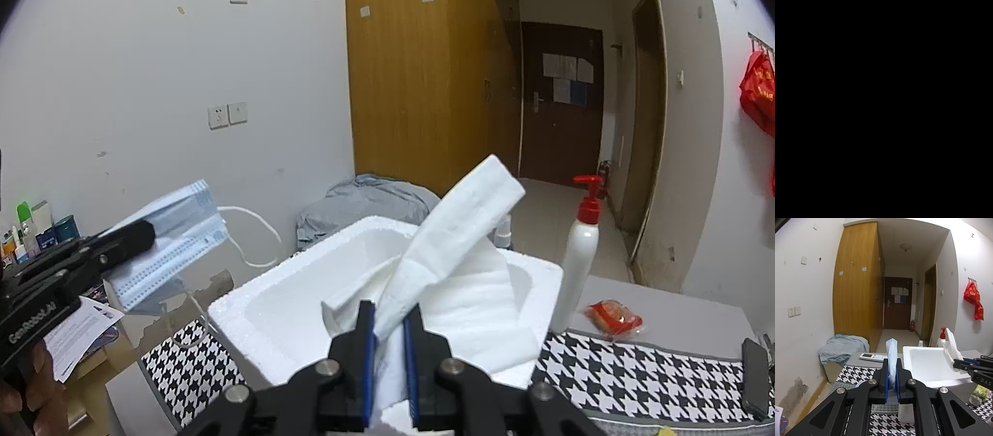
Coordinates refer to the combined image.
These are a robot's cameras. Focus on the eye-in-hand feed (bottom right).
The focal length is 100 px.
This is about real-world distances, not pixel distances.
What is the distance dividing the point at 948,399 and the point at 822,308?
1.445 metres

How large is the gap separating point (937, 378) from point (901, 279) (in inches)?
154.35

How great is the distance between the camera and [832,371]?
42.61 inches

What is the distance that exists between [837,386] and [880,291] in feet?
8.276

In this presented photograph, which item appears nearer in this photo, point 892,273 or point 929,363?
point 929,363

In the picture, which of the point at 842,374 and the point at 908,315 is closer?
the point at 842,374

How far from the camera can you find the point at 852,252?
1.227 meters

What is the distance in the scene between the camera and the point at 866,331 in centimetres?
150.0

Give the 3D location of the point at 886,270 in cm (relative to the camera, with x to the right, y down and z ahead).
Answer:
(5.8, -221.6, 359.3)

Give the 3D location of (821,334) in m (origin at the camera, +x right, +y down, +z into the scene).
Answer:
(-0.824, 0.078, 1.175)

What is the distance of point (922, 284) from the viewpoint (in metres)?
2.860

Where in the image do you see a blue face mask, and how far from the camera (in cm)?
[892, 352], 11.8 cm

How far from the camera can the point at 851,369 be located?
1.419ft

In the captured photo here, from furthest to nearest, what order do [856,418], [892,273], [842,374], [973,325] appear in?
[892,273], [973,325], [842,374], [856,418]

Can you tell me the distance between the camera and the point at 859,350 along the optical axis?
126.3cm

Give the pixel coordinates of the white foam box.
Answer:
(924,379)

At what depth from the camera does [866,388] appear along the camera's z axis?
0.062 metres

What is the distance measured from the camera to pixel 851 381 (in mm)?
355

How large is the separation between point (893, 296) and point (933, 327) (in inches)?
86.61
